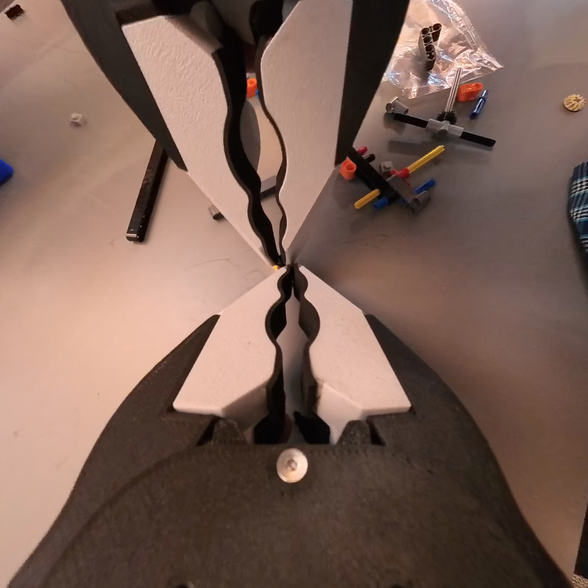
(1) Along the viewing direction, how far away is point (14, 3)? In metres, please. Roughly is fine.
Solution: About 0.25 metres from the camera.
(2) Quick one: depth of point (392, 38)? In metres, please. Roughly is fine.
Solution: Roughly 0.07 metres.
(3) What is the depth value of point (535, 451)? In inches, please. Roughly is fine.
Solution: Around 5 inches.
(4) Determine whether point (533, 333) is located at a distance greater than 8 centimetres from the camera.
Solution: Yes.
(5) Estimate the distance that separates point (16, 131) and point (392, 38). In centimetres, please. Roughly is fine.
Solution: Straight line: 30 centimetres.
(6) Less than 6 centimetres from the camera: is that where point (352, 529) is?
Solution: Yes.
